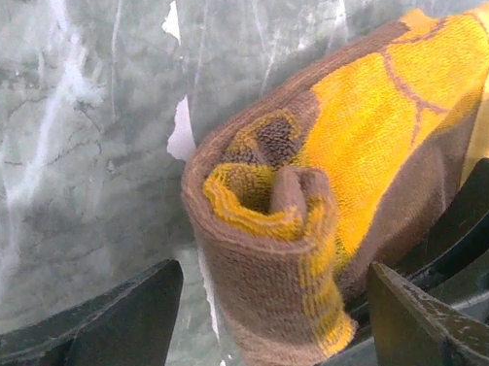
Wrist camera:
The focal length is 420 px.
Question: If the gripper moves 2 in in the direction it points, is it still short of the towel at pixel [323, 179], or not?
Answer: no

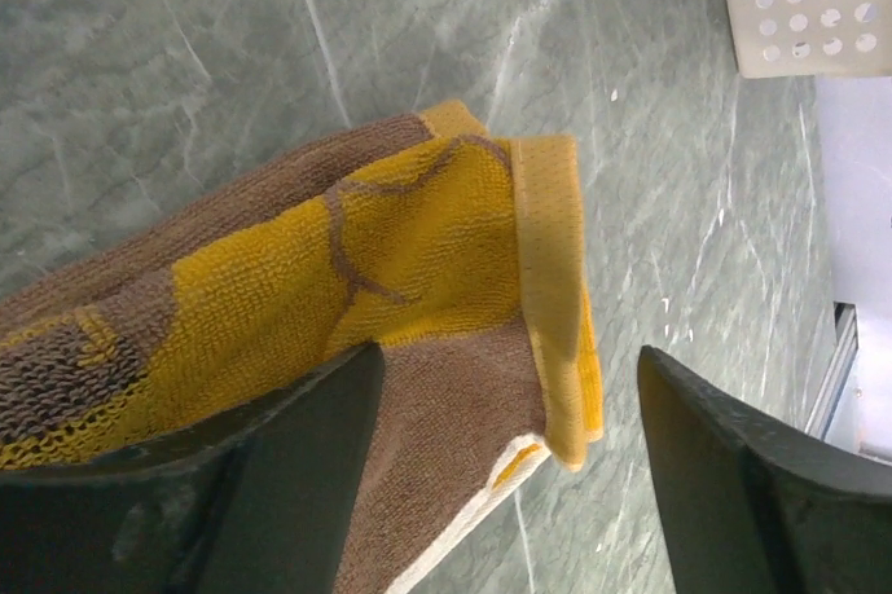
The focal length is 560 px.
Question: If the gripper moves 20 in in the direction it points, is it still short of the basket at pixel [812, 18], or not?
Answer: no

